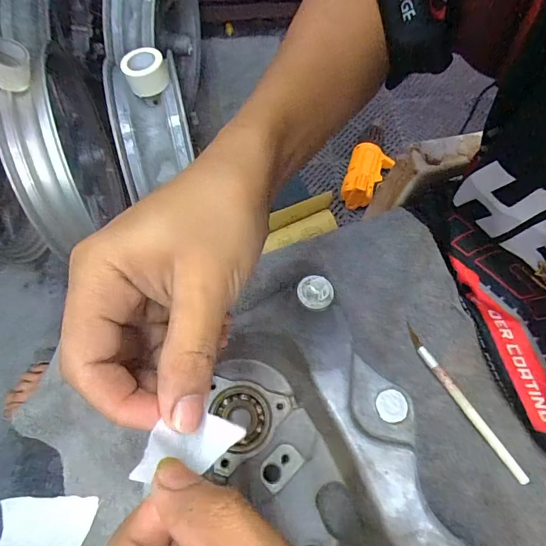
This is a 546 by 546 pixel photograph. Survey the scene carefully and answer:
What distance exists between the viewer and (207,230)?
0.160 meters

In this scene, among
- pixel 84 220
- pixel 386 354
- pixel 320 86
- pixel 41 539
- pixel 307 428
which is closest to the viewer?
pixel 41 539

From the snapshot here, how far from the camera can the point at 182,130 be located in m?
0.592

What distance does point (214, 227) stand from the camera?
0.527 feet

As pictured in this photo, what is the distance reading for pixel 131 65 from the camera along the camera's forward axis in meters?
0.580

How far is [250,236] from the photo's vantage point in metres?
0.171

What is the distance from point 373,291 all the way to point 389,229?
0.070 m

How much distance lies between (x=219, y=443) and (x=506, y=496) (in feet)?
0.789

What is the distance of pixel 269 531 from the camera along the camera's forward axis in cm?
11.8

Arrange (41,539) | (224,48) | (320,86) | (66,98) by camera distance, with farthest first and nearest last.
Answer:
1. (224,48)
2. (66,98)
3. (320,86)
4. (41,539)

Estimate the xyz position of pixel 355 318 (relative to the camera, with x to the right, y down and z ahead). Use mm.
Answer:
(70, 38, 332)

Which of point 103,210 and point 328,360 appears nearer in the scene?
point 328,360

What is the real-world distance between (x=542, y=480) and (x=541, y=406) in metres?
0.052

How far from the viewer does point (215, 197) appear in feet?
0.540

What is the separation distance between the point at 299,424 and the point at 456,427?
12.8 centimetres

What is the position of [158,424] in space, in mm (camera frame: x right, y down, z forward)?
(-45, 60, 156)

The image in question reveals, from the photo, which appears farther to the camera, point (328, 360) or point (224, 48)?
point (224, 48)

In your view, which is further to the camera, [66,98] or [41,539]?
[66,98]

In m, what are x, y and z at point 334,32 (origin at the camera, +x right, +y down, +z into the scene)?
(0.039, -0.152, 0.248)

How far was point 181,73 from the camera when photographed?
97.1 cm

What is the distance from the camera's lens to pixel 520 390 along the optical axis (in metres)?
0.302

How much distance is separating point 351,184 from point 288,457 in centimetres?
69.1
